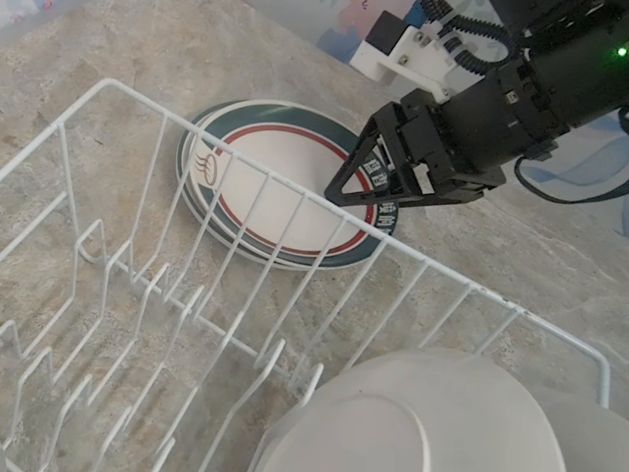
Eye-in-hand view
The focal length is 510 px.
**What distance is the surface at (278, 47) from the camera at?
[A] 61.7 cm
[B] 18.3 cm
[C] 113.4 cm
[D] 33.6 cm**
A

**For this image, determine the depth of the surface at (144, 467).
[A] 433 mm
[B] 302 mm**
B

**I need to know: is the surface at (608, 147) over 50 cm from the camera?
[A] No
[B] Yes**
B

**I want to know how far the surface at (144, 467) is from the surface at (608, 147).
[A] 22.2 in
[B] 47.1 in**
A

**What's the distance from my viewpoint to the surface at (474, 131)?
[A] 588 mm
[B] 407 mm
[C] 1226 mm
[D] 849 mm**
B

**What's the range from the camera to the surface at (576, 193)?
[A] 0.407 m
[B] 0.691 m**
B

